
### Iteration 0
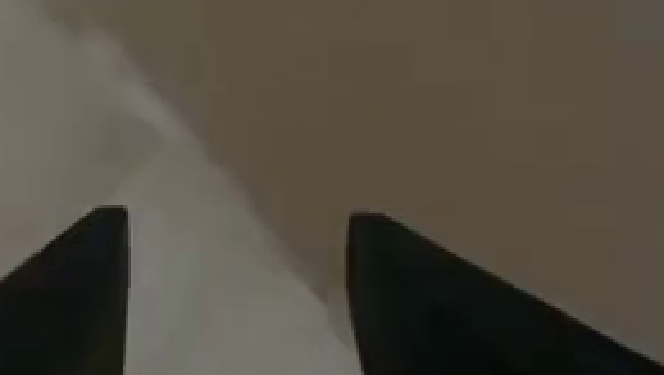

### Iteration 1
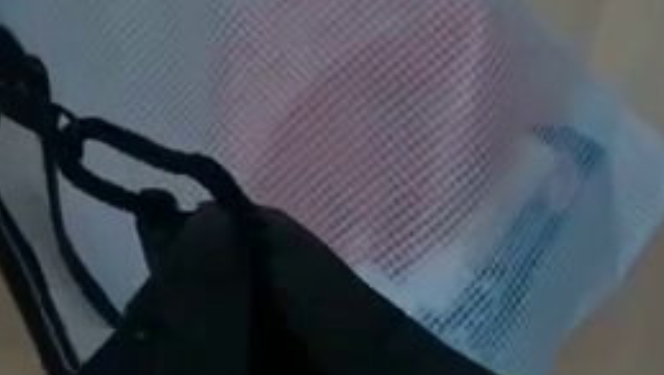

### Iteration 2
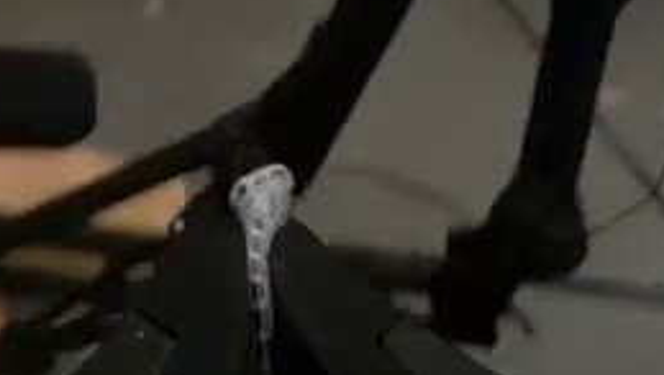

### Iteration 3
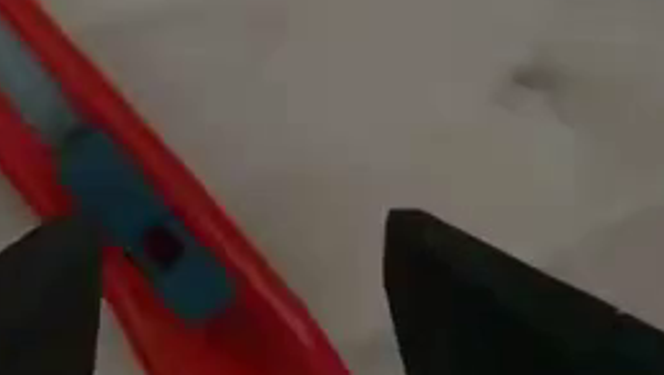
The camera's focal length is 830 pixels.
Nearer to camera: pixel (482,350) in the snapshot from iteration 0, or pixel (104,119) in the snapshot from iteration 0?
pixel (482,350) in the snapshot from iteration 0
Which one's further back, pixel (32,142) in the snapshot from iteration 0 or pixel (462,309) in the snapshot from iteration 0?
pixel (32,142) in the snapshot from iteration 0
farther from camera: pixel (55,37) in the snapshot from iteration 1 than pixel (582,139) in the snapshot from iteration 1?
no
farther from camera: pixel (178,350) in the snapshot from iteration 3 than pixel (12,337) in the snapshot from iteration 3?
yes
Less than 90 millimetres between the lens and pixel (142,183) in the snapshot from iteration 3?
no
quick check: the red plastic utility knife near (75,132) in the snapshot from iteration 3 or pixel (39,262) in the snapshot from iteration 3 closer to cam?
pixel (39,262) in the snapshot from iteration 3
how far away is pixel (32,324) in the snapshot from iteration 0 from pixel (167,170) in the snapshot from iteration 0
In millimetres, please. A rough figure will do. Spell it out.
two hundred forty-four millimetres
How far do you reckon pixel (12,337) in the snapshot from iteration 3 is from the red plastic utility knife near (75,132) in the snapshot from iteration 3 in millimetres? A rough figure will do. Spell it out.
ninety-nine millimetres
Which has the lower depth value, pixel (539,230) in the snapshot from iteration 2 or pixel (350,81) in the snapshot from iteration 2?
pixel (350,81) in the snapshot from iteration 2
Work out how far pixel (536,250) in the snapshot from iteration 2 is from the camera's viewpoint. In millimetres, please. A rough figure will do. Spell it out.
seven hundred thirty-one millimetres
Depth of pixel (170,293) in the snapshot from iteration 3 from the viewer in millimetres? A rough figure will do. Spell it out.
one hundred sixty-five millimetres
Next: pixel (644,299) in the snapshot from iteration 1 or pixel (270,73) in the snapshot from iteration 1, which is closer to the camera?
pixel (270,73) in the snapshot from iteration 1
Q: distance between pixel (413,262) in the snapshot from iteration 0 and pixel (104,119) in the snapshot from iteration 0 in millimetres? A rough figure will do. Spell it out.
two hundred thirty-five millimetres
